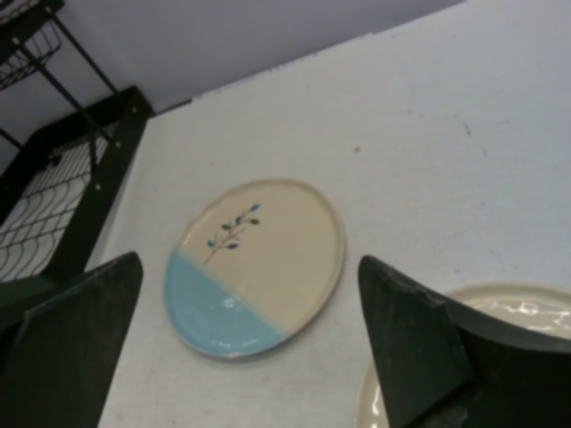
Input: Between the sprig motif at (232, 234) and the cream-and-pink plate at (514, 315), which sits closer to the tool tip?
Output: The cream-and-pink plate
